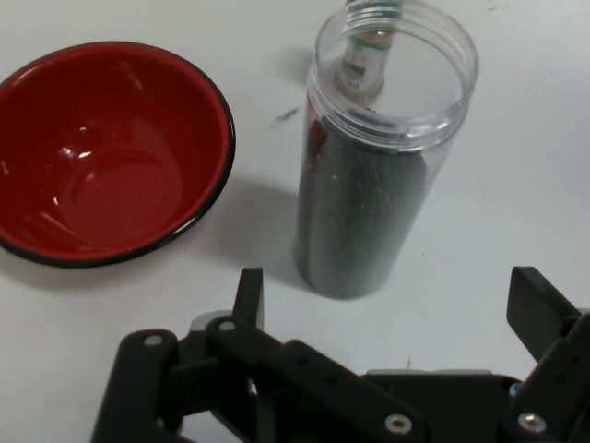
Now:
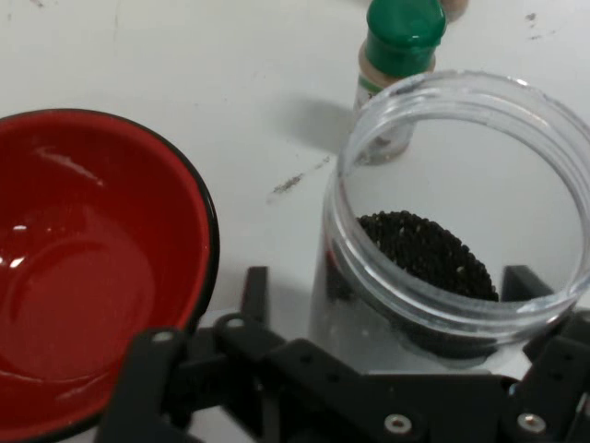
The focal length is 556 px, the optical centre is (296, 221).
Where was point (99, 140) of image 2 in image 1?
[146, 66]
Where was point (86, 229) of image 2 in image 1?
[131, 138]
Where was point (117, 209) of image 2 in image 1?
[155, 124]
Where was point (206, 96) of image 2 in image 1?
[224, 44]
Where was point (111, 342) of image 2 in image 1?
[150, 219]
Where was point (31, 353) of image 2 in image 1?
[91, 223]
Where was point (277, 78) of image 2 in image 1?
[282, 33]
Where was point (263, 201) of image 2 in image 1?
[267, 126]
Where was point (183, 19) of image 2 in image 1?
out of view
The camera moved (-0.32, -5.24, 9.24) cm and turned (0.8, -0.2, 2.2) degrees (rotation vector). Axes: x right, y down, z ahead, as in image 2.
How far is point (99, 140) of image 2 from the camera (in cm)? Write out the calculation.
Match in image 1: (146, 66)
Lens distortion: small
Corrected for the turn = (146, 66) rotated by (-0.8, 0.2, -2.2) degrees = (143, 80)
Disparity in y = 80 - 140 = -60 px
Pixels from centre = 80 - 221 = -141 px
Depth = (focal length * move down - pixels from centre * move ahead) / disparity = (556 * (-5.24) - (-141) * 9.24) / (-60) = (-2913.44 - (-1302.84)) / (-60) = -1610.6 / (-60) = 26.8 cm
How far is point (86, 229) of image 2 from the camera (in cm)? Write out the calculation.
Match in image 1: (131, 138)
Lens distortion: small
Corrected for the turn = (131, 138) rotated by (-0.8, 0.2, -2.2) degrees = (131, 152)
Disparity in y = 152 - 229 = -77 px
Pixels from centre = 152 - 221 = -69 px
Depth = (focal length * move down - pixels from centre * move ahead) / disparity = (556 * (-5.24) - (-69) * 9.24) / (-77) = (-2913.44 - (-637.56)) / (-77) = -2275.88 / (-77) = 29.6 cm
